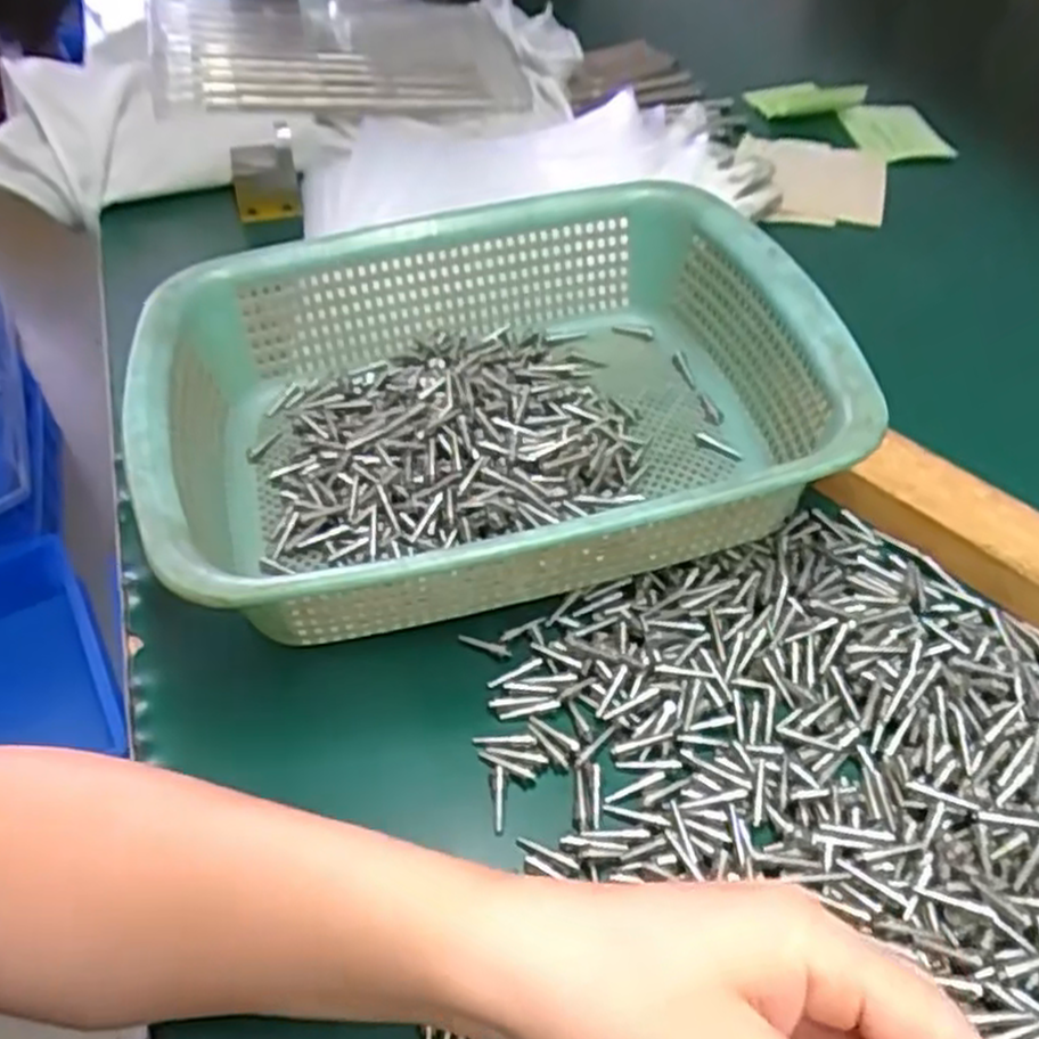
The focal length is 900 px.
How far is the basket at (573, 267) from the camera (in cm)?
42.4
